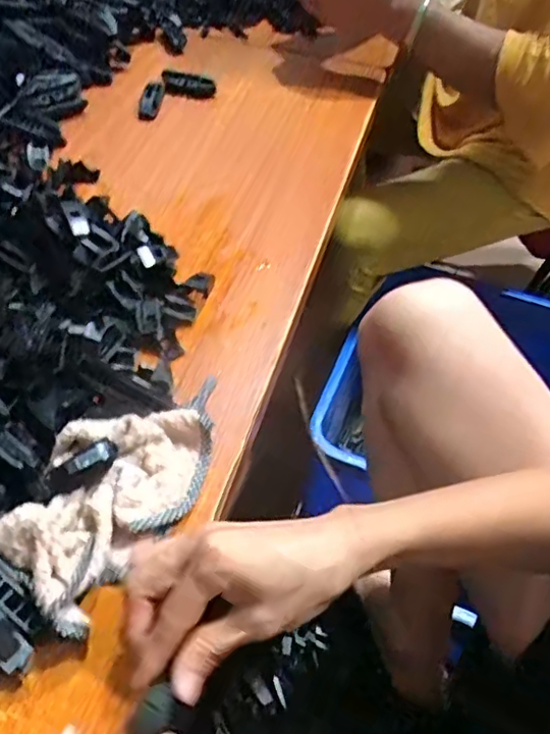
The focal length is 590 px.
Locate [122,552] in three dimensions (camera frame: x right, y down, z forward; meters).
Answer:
(-0.092, 0.112, 0.356)

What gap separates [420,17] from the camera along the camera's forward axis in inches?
26.61

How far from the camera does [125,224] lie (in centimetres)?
52.4

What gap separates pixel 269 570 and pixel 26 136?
0.550 m

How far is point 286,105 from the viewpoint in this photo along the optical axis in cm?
73.5

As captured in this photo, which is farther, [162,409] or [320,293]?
[320,293]

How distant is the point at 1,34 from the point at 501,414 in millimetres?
678

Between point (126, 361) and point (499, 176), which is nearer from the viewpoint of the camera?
point (126, 361)

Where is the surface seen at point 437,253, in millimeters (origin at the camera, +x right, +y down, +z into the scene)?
(254, -178, 919)

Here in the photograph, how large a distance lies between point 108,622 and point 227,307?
0.260 metres

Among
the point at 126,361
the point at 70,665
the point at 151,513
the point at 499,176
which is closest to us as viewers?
the point at 70,665

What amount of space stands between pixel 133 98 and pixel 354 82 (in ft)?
0.921

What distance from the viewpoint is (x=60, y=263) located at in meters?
0.477

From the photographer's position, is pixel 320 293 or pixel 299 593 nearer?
pixel 299 593

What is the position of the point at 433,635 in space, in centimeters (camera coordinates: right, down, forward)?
(16.2, 27.5, 60.1)

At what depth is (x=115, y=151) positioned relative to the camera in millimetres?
657

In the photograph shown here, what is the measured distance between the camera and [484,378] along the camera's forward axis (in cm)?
42.7

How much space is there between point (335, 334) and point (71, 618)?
63.5cm

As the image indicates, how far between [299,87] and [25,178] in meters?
0.377

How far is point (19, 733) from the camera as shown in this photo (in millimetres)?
300

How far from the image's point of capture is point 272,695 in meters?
0.596

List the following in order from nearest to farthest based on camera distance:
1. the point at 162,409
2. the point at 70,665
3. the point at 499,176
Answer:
the point at 70,665 < the point at 162,409 < the point at 499,176

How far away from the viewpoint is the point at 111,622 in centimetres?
33.7
